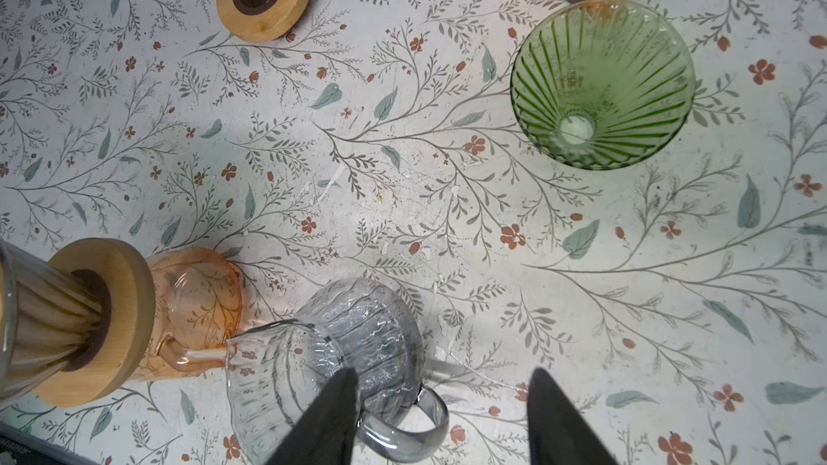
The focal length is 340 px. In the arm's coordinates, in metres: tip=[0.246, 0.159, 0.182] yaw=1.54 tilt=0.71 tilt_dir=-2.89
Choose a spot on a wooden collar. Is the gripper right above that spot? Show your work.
Wooden collar: at (116, 322)
Where the gripper would land: (492, 312)
Gap right in the image ≈ -0.229 m
Gap up in the image ≈ 0.000 m
Image right, in the arm's axes = (cos(yaw), sin(yaw)) = (cos(1.54), sin(1.54)) = (0.031, 1.000)
Image up, in the arm's axes = (-sin(yaw), cos(yaw)) = (-1.000, 0.031)
Move = gap right · image right + gap up · image up = -0.229 · (0.031, 1.000) + 0.000 · (-1.000, 0.031) = (-0.007, -0.229) m
Target = tip + move = (0.246, 0.159) + (-0.007, -0.229) = (0.239, -0.070) m
Distance to move = √((-0.007)² + (-0.229)²) = 0.229 m
Lined up (within 0.02 m)? 0.229 ≥ 0.02, so no
